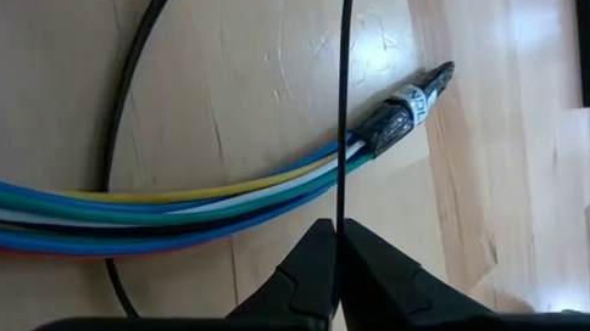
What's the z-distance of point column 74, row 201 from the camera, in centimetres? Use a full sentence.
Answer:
From the lens, point column 74, row 201 is about 7.7 centimetres away.
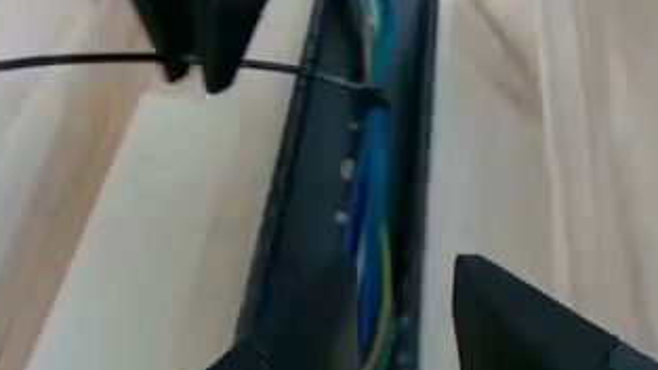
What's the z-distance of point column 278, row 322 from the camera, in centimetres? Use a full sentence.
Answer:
From the lens, point column 278, row 322 is about 7.9 centimetres away.
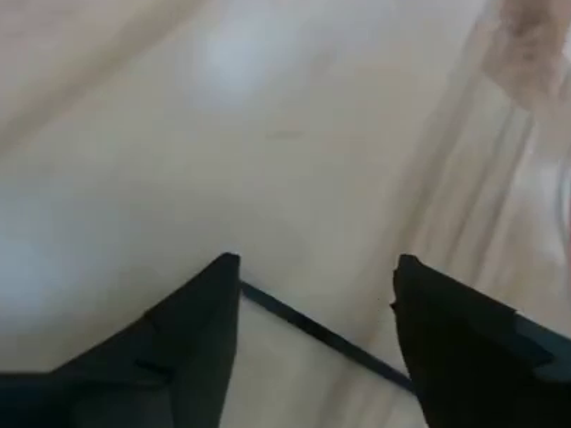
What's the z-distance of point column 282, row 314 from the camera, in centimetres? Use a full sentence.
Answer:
From the lens, point column 282, row 314 is about 11.3 centimetres away.
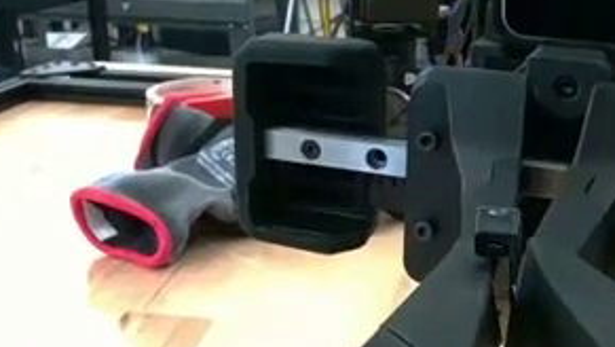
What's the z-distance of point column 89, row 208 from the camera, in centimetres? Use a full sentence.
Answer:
From the lens, point column 89, row 208 is about 43.0 centimetres away.
